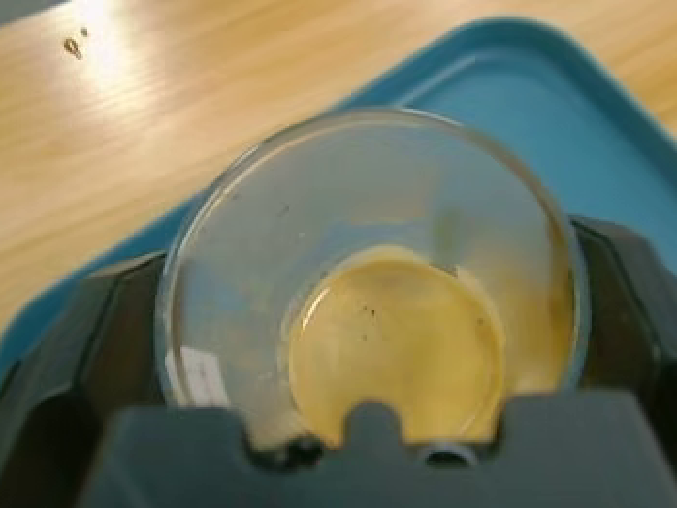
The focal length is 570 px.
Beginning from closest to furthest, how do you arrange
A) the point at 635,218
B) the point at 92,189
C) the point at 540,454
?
the point at 540,454
the point at 635,218
the point at 92,189

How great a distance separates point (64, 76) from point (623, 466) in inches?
9.95

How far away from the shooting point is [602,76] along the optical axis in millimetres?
203

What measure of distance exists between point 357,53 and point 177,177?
8.4 cm

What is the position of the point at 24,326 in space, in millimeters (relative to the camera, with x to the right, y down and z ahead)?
(-107, 25, 201)

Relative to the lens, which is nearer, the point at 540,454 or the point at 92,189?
the point at 540,454

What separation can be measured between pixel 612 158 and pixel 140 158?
0.568ft

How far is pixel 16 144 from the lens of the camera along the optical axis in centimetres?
23.5

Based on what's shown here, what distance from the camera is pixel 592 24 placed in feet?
0.719

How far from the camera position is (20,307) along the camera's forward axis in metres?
0.212

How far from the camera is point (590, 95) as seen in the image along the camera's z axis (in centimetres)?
20.6

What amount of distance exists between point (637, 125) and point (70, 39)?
0.735 feet

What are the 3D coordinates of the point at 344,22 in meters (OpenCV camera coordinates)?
(0.002, -0.092, 0.234)

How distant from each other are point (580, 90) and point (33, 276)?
0.210m

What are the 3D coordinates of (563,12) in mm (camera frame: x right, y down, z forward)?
(86, -92, 222)

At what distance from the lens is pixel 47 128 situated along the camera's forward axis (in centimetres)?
23.5

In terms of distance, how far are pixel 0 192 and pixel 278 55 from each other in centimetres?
11.9

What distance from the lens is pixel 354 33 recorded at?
0.231 metres

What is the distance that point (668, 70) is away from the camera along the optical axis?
0.209 m

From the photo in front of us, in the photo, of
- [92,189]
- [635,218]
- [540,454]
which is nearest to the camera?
[540,454]

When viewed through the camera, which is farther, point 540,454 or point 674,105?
point 674,105

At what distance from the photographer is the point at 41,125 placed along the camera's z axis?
0.236m
